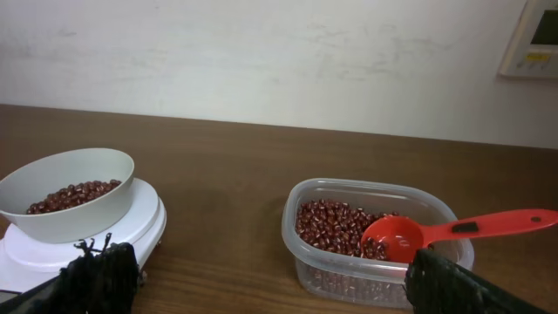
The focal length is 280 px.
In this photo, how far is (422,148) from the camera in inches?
21.88

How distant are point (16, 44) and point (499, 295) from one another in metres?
0.90

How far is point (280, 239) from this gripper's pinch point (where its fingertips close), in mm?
248

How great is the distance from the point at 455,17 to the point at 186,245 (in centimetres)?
56.7

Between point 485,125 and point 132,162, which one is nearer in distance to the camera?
point 132,162

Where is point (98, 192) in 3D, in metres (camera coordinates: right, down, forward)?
(-0.202, 0.041, 0.319)

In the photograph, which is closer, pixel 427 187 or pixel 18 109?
pixel 427 187

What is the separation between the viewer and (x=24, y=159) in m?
0.48

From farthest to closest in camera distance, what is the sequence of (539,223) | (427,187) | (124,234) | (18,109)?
1. (18,109)
2. (427,187)
3. (124,234)
4. (539,223)

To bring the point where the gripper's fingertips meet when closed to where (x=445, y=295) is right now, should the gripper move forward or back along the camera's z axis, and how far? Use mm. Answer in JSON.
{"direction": "back", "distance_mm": 20}

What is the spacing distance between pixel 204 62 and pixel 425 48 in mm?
431

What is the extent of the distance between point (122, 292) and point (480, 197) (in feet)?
1.59

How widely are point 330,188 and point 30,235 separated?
29.2 centimetres

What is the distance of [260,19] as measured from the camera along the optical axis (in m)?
0.54

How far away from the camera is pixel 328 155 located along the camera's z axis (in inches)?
20.45

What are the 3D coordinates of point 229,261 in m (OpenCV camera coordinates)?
(-0.050, 0.113, 0.304)

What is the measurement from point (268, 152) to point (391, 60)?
292 mm

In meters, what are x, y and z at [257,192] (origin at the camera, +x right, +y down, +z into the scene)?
(-0.028, 0.053, 0.416)

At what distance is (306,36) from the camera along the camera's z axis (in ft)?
1.77

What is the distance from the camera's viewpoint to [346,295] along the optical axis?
253 mm

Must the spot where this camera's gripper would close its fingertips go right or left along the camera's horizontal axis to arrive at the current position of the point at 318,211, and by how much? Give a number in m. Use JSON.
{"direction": "right", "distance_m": 0.044}

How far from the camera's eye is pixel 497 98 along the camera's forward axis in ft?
1.78

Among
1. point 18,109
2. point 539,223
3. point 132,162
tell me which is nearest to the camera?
point 539,223

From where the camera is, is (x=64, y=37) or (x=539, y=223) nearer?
(x=539, y=223)

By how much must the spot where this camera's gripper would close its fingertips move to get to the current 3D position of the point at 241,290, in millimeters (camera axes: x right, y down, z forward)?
(-34, 96, 179)

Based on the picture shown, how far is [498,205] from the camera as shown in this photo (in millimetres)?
402

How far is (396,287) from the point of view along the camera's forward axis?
0.758ft
